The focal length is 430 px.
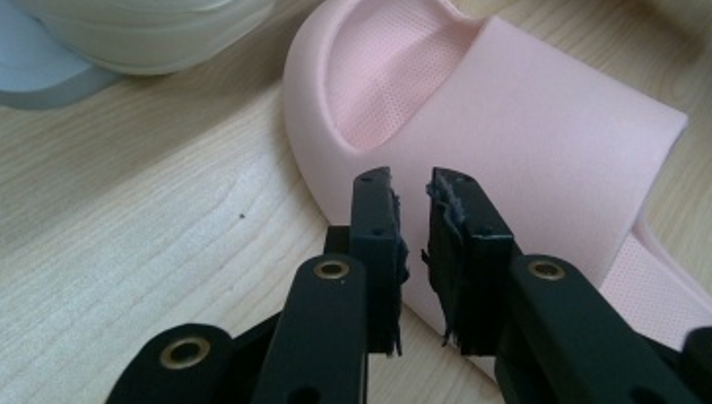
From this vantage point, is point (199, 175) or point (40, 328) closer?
point (40, 328)

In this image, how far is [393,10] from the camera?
171 millimetres

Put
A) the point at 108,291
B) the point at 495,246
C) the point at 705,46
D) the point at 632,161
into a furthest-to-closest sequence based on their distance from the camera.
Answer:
the point at 705,46 > the point at 108,291 > the point at 632,161 > the point at 495,246

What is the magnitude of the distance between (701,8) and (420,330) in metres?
0.324

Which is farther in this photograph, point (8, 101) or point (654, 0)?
point (654, 0)

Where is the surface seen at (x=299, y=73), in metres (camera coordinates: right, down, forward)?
(-0.021, -0.047, 0.156)

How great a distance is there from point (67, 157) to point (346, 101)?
0.341 feet

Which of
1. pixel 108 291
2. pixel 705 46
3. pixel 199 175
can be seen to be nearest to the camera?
pixel 108 291

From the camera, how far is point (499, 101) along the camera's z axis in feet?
0.448

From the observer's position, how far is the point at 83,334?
13.9 cm

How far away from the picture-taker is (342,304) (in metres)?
0.066

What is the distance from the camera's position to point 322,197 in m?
0.161

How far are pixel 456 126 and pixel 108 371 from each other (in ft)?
0.448

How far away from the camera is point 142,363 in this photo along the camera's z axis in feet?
0.192

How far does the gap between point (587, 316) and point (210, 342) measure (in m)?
0.056

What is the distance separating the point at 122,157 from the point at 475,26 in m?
0.150

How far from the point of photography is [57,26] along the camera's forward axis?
5.57 inches

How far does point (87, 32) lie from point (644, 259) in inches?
9.70

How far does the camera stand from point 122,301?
14.5 centimetres

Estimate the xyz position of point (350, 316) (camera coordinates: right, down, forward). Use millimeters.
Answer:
(-1, 17, 63)

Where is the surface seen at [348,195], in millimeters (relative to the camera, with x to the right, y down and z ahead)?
(-3, -2, 152)

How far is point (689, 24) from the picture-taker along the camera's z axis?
0.289m

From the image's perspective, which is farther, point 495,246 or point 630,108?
point 630,108
